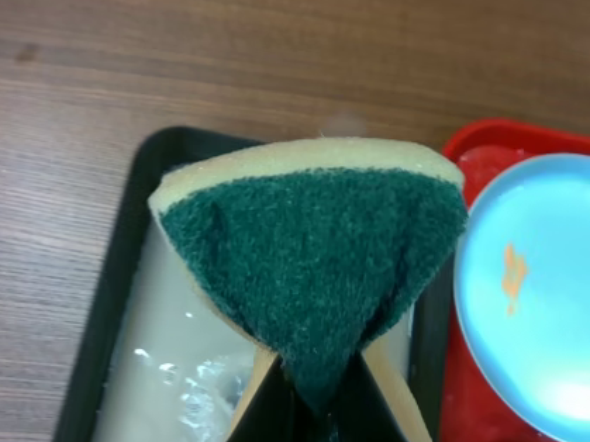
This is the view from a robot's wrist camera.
Determine the physical width of the green-and-tan sponge located at (313, 225). No need to be exact.
roughly 4 cm
